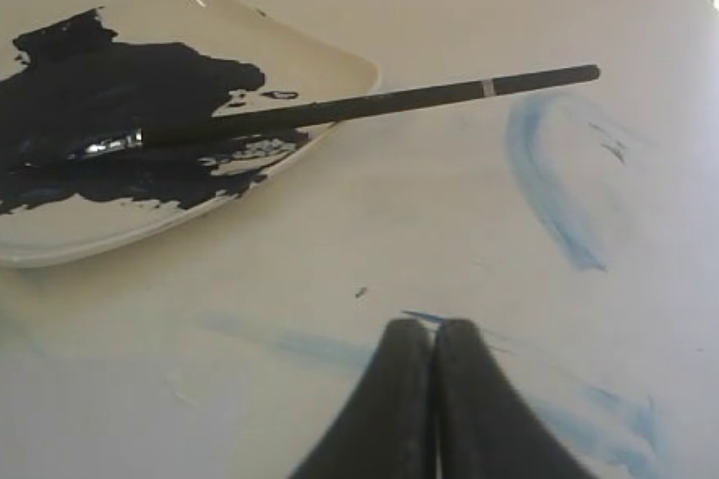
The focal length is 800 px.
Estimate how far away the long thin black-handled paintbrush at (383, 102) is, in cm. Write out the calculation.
Physical span ≈ 33.3 cm
Edges: (19, 157), (598, 70)
Apparent span = √((598 - 19)² + (157 - 70)²) = 585 px
Depth = focal length · physical span / apparent span = 800 · 33.3 / 585 = 45.5 cm
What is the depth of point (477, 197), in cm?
40.0
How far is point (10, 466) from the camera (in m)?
0.283
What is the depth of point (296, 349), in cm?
32.1
